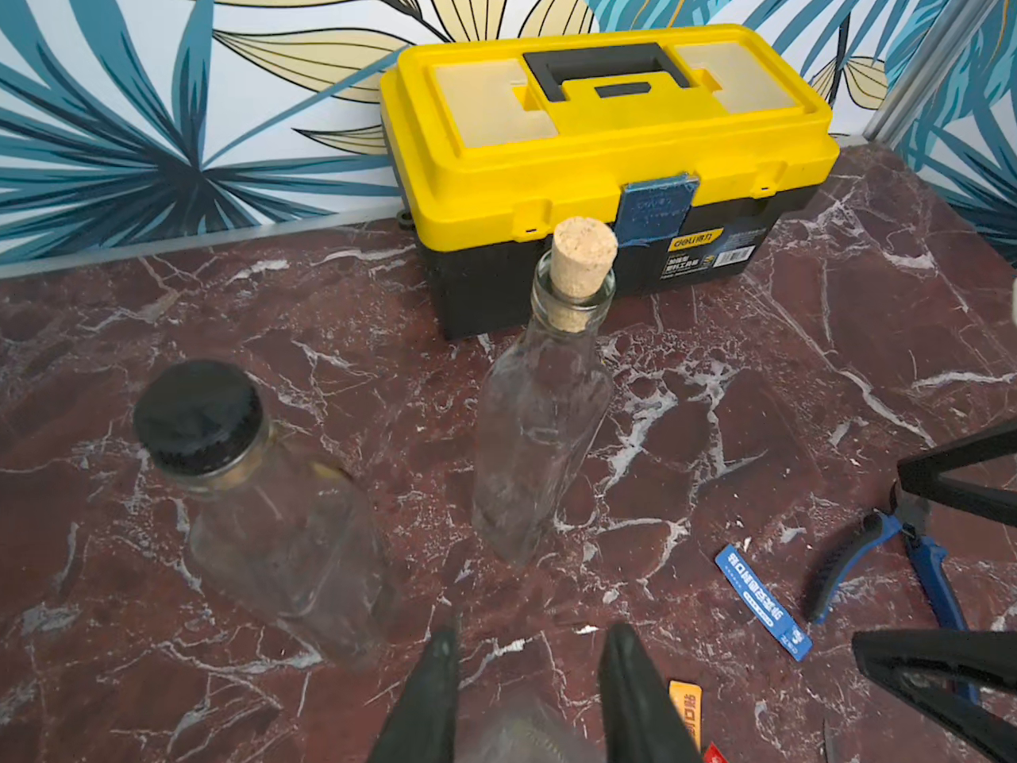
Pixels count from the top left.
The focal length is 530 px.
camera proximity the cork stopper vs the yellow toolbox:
the cork stopper
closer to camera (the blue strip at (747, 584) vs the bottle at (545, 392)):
the bottle
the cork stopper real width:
21 mm
